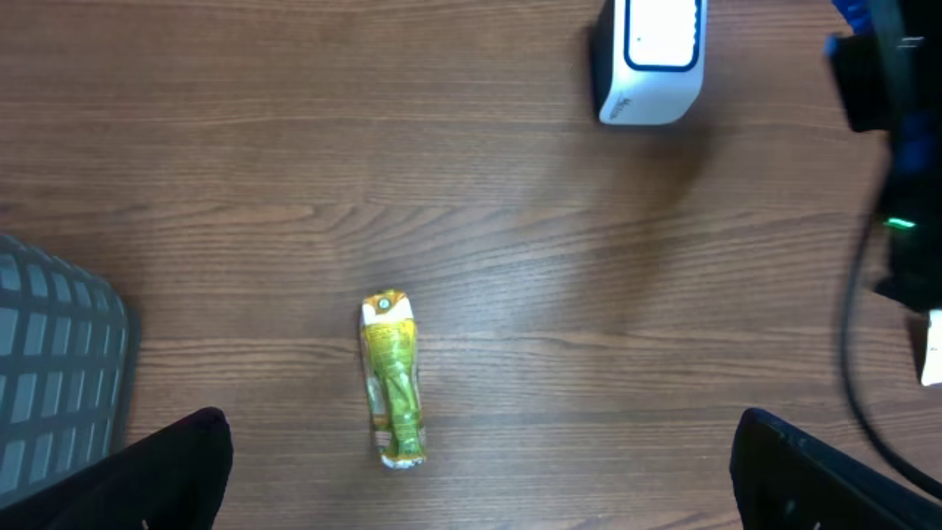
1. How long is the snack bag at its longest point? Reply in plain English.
138 mm, roughly.
